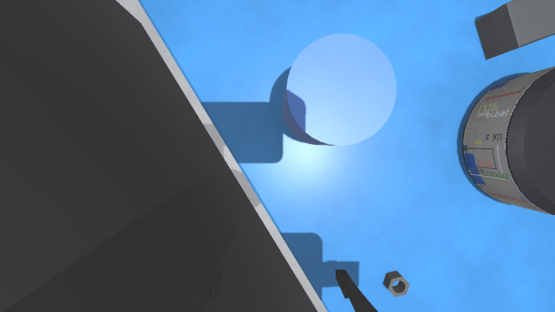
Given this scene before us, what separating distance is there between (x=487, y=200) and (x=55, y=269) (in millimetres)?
322

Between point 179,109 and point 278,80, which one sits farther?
point 179,109

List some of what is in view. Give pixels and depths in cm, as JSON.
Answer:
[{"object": "block", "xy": [516, 25], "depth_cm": 11.9}, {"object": "nut", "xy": [397, 288], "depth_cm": 14.5}, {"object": "can", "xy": [515, 141], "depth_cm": 11.0}, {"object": "cylinder", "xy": [339, 91], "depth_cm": 9.3}]

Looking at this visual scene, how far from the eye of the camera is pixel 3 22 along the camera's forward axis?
0.24 meters

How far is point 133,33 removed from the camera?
642 millimetres

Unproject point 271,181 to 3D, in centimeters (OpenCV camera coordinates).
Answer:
(-0.4, 1.7, 14.2)

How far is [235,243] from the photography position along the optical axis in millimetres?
495

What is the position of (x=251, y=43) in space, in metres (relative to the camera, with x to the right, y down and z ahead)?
(-0.017, -0.072, 0.137)

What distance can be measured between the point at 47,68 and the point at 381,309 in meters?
0.44

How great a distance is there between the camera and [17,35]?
0.25 m

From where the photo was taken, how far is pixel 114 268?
0.21 meters

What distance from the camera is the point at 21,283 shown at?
0.471 ft

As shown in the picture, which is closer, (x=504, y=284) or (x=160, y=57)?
(x=504, y=284)

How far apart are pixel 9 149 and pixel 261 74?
0.743ft

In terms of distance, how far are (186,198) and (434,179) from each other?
0.39 m

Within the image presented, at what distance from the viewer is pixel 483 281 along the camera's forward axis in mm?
148

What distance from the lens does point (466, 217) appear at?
146mm

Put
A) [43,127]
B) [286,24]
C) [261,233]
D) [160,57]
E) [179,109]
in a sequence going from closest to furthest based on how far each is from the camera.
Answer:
[286,24] → [43,127] → [179,109] → [261,233] → [160,57]
